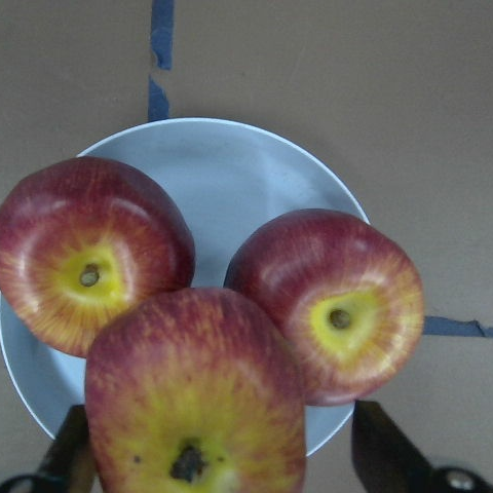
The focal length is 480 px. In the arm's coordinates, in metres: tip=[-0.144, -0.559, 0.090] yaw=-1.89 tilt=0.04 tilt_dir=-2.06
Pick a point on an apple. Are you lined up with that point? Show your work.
Apple: at (195, 400)
Where the gripper would land: (205, 340)
Offset right in the picture ≈ -0.010 m
Offset up in the picture ≈ 0.026 m (as if seen from straight overhead; perspective puts the point's pixel below the landing spot)
Picture right, in the arm's axes = (cos(yaw), sin(yaw)) = (cos(-1.89), sin(-1.89)) = (-0.314, -0.949)
Picture up, in the arm's axes = (-sin(yaw), cos(yaw)) = (0.949, -0.314)
Move = offset right × picture right + offset up × picture up = -0.010 × (-0.314, -0.949) + 0.026 × (0.949, -0.314) = (0.028, 0.001) m
Goal = tip + move = (-0.144, -0.559) + (0.028, 0.001) = (-0.116, -0.558) m
Length of the move = √(0.028² + 0.001²) = 0.028 m
Lined up (within 0.02 m)? 0.028 ≥ 0.02, so no
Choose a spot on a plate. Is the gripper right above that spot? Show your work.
Plate: at (233, 175)
Where the gripper would land: (205, 340)
Offset right in the picture ≈ 0.014 m
Offset up in the picture ≈ 0.085 m
Picture right, in the arm's axes = (cos(yaw), sin(yaw)) = (cos(-1.89), sin(-1.89)) = (-0.314, -0.949)
Picture up, in the arm's axes = (-sin(yaw), cos(yaw)) = (0.949, -0.314)
Move = offset right × picture right + offset up × picture up = 0.014 × (-0.314, -0.949) + 0.085 × (0.949, -0.314) = (0.076, -0.040) m
Goal = tip + move = (-0.144, -0.559) + (0.076, -0.040) = (-0.068, -0.599) m
Length of the move = √(0.076² + (-0.040)²) = 0.086 m
Lined up (within 0.02 m)? 0.086 ≥ 0.02, so no
